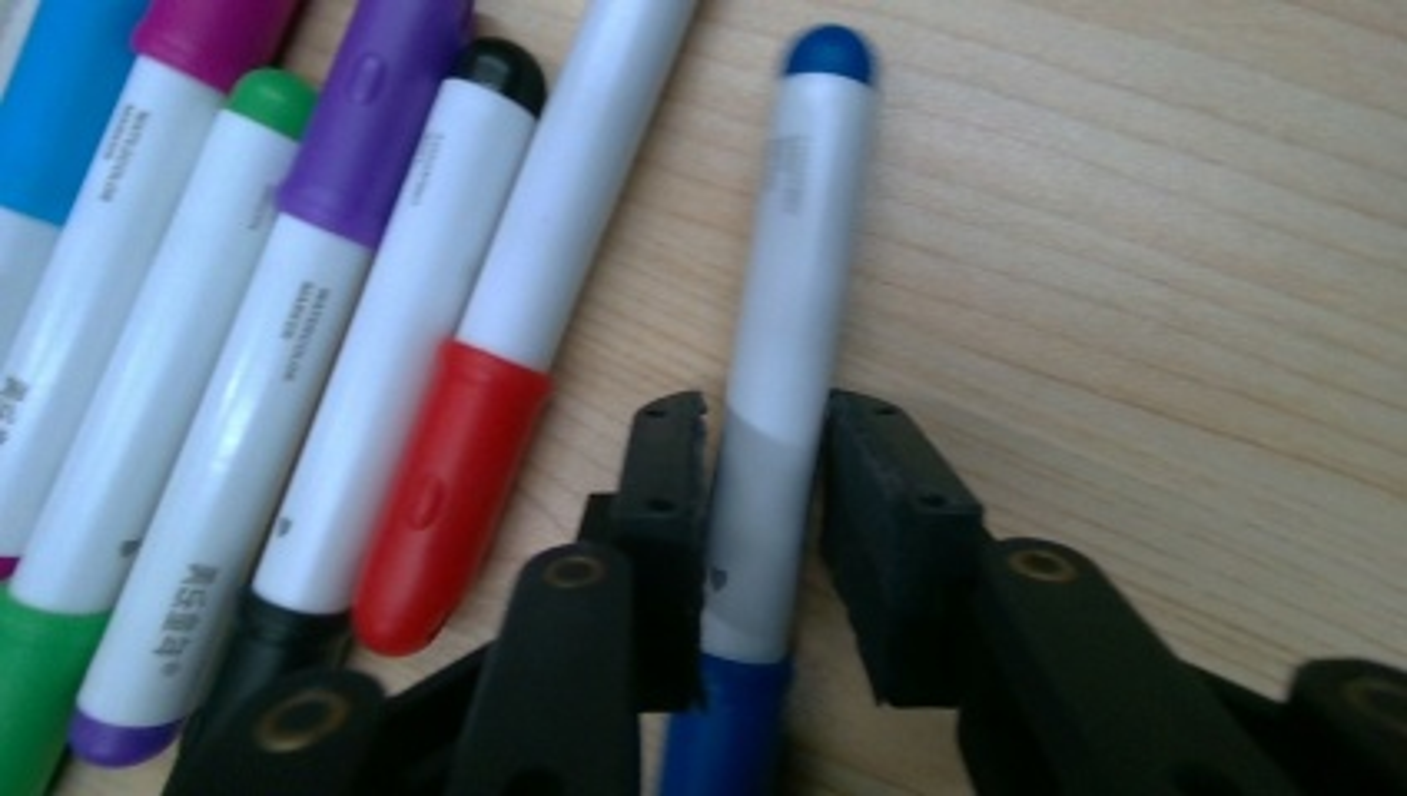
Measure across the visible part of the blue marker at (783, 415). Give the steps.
True size ~ 1.1 cm
Endpoints: (726, 406), (821, 422)
Size in pixels = sqrt((821 - 726)**2 + (422 - 406)**2) = 96 px
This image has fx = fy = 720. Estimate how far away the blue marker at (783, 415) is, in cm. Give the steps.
Distance = focal length * true size / size in pixels = 720 * 1.1 / 96 = 8.3 cm
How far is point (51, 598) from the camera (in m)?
0.110
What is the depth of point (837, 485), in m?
0.085
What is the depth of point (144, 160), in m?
0.111
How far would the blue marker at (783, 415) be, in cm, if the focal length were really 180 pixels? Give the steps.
Distance = focal length * true size / size in pixels = 180 * 1.1 / 96 = 2.1 cm
